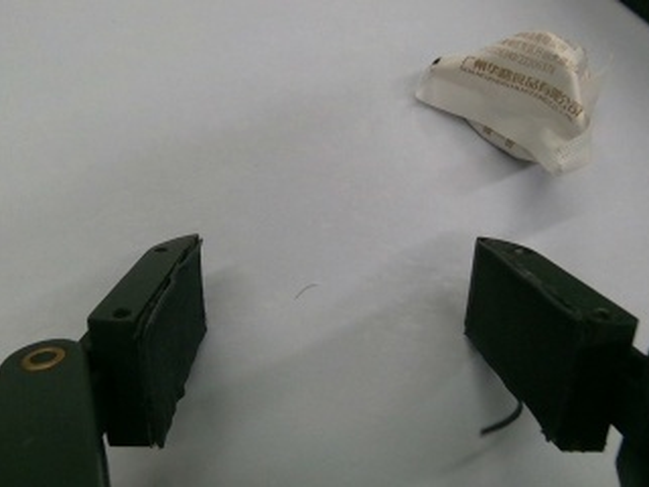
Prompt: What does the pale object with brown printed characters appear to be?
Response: It appears to be a crumpled packet or wrapper.

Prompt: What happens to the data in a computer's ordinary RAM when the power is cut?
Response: The data is lost because ordinary RAM needs power to hold it.

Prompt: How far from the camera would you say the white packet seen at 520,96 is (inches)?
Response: 4.5

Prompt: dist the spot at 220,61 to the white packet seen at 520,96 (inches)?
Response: 3.5

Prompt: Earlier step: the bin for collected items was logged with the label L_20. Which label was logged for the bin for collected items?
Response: L_20

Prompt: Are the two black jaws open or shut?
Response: Open

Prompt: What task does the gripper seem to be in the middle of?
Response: It seems to be getting ready to pick up a crumpled wrapper from a pale surface.

